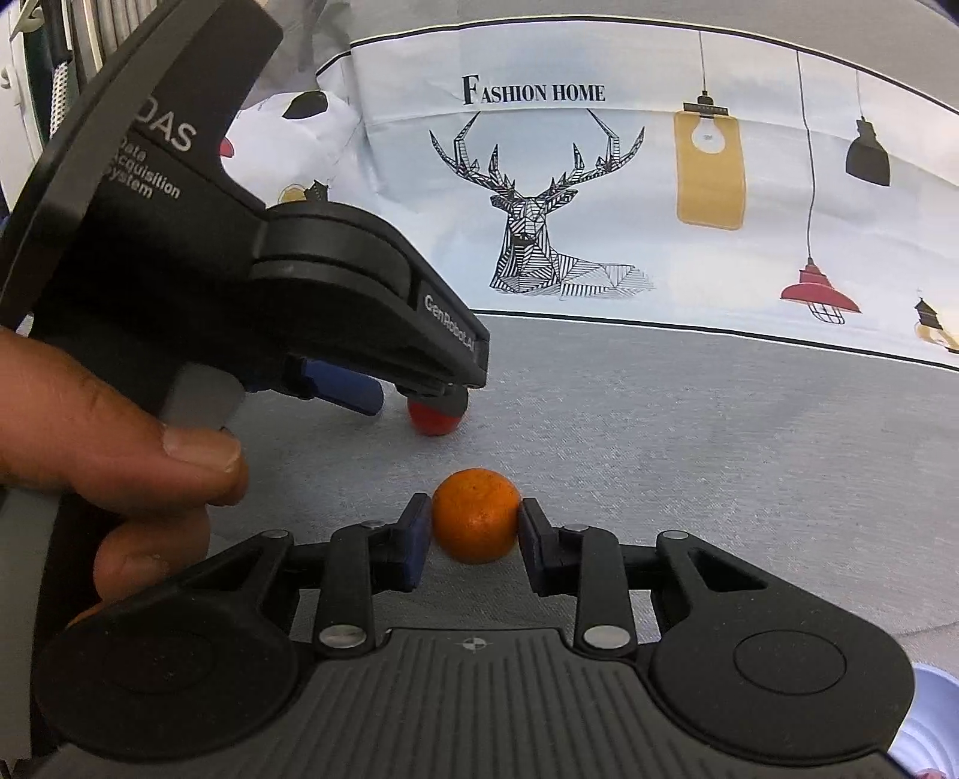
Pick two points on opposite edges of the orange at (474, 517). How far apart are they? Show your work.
True size ≈ 3.1 cm
Endpoints: (470, 564), (480, 467)
Size in the image = √((480 − 470)² + (564 − 467)²) = 98 px
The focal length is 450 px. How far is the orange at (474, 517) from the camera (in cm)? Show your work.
Distance from the camera = focal length × true size / size in the image = 450 × 3.1 / 98 = 14.2 cm
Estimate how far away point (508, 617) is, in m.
0.16
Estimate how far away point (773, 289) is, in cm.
29.7
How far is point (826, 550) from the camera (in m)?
0.15
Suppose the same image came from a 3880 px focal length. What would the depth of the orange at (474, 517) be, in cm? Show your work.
Distance from the camera = focal length × true size / size in the image = 3880 × 3.1 / 98 = 122.7 cm
